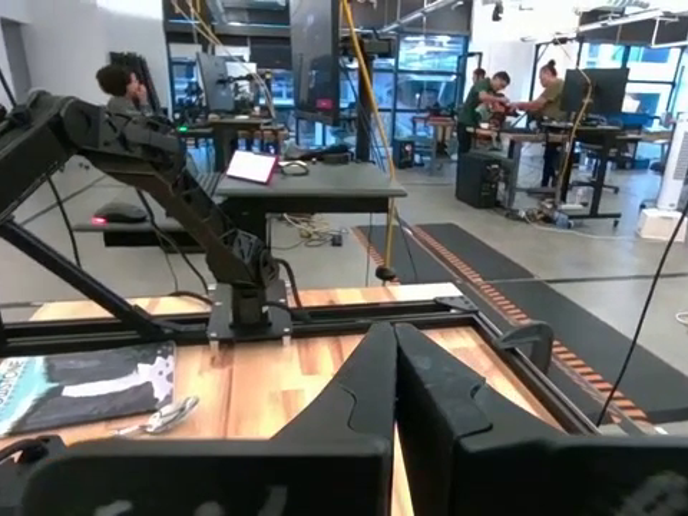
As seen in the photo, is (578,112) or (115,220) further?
(578,112)

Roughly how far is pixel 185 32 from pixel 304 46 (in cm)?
438.5

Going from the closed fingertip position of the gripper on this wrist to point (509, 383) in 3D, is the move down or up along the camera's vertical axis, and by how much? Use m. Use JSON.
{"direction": "down", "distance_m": 0.150}

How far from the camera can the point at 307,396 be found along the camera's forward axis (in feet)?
1.929

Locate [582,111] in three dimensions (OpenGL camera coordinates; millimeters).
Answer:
(2125, 1307, -4072)

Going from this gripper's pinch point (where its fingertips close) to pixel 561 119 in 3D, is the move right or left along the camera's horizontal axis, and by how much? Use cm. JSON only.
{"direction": "right", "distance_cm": 204.4}

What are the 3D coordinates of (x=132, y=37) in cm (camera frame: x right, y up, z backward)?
(-220.0, 229.2, -484.6)

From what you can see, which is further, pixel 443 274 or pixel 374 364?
pixel 443 274

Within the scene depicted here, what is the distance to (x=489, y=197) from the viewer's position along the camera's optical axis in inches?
194.00

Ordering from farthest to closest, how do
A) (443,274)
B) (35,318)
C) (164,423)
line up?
(443,274)
(35,318)
(164,423)

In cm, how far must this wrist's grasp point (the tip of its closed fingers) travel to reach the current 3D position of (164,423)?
49.1

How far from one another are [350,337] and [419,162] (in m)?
5.283

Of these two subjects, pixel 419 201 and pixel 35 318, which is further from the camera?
pixel 419 201

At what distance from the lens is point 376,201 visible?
1153 mm

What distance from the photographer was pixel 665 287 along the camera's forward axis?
10.235ft

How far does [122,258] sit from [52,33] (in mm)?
3224

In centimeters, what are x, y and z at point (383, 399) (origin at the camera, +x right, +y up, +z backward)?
(0.6, -2.1, -6.9)

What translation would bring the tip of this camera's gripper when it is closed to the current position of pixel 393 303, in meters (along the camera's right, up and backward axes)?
(0.075, -0.061, -0.711)

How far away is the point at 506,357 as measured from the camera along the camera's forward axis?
0.663 meters

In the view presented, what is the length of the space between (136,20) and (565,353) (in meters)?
5.039

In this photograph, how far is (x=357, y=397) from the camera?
6.9 centimetres

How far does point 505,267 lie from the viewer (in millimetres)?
3382

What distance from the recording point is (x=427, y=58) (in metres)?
5.172

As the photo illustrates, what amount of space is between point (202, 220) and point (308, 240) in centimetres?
339.8

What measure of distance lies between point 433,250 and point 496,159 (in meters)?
1.693

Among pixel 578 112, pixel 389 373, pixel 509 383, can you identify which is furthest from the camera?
pixel 578 112

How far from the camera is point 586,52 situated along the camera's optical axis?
15.969 feet
